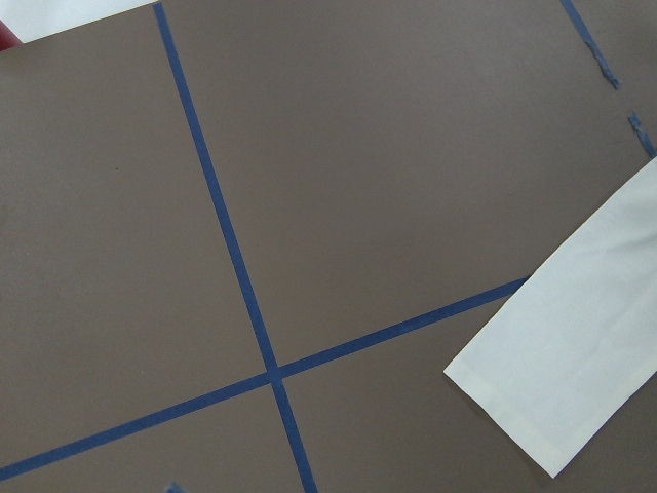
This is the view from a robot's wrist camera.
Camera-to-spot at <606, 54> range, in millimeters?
478 mm
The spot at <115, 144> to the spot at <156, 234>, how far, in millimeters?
102 mm
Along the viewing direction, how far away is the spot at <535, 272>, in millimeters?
426 mm
